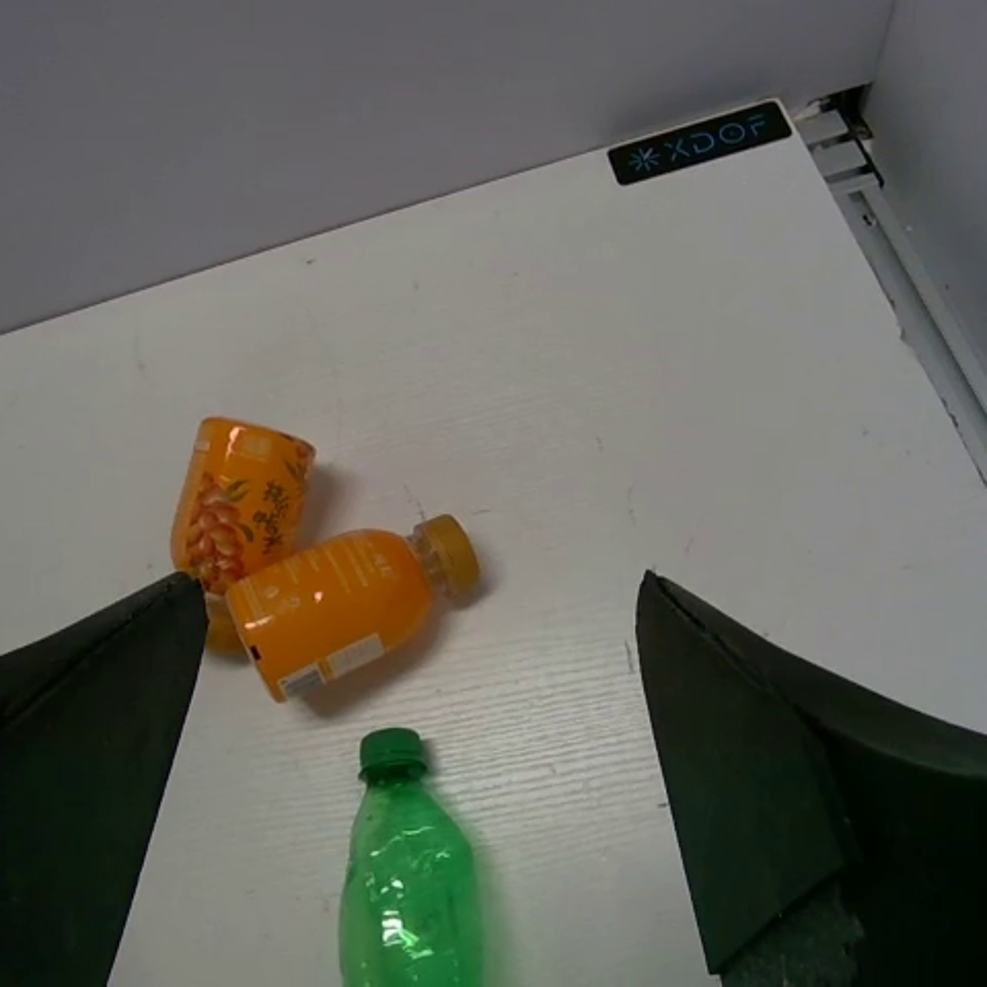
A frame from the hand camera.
Question: In the image, which direction should the metal rail seen at (977, 412) be nudged to increase its distance from the orange bottles seen at (241, 504), right or left?
Answer: Right

Question: Camera's view: is leftward or rightward the way to push the orange bottles seen at (241, 504) so it ends up touching the metal rail seen at (977, 412)?
Answer: Rightward

